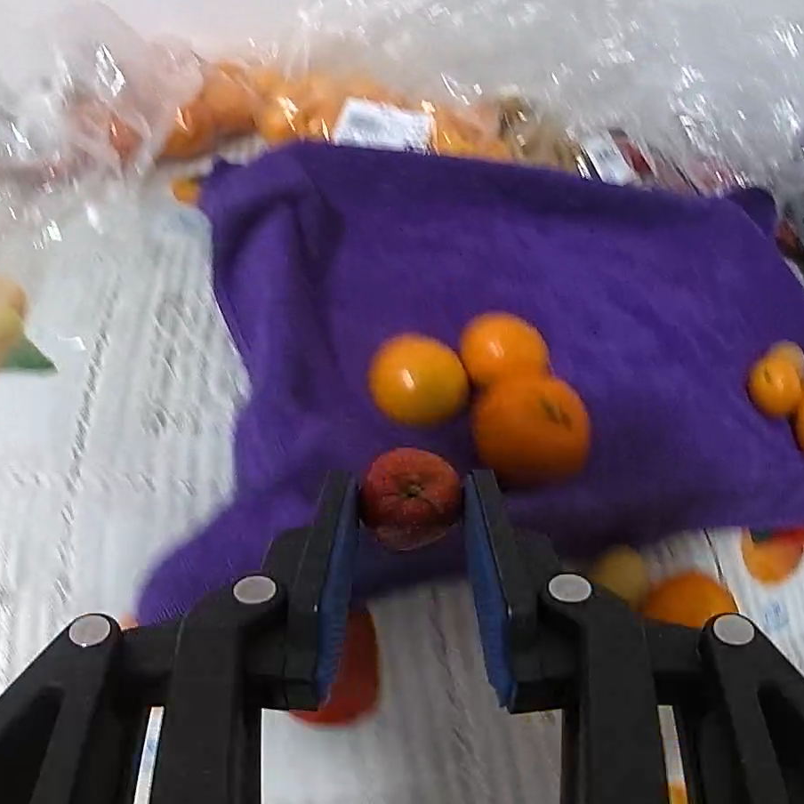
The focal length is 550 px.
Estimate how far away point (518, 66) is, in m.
0.354
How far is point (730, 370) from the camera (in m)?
0.265
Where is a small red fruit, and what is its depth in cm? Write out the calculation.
Pixel: (411, 497)
Endpoints: (411, 448), (411, 549)
Size in the image = 549 - 448 = 101 px
True size: about 2.3 cm
Depth = focal length * true size / size in the image = 550 * 2.3 / 101 = 12.5 cm
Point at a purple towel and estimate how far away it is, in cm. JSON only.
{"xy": [507, 255], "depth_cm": 29.4}
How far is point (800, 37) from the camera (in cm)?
24.6
